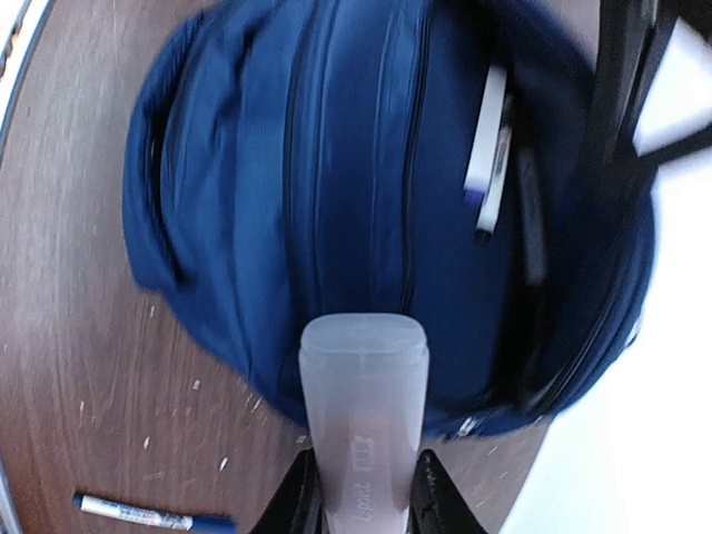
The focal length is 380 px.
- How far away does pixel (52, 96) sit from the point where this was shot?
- 15.8 centimetres
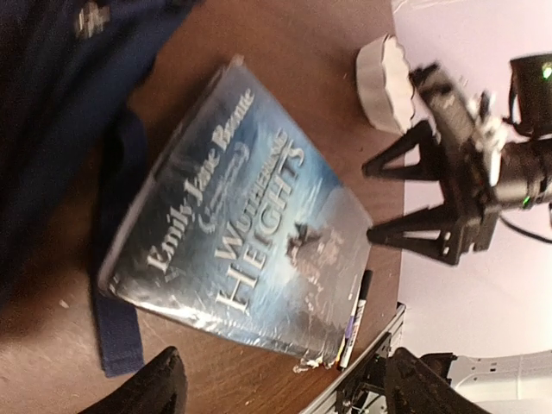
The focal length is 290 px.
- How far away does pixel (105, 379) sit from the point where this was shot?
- 12.2 centimetres
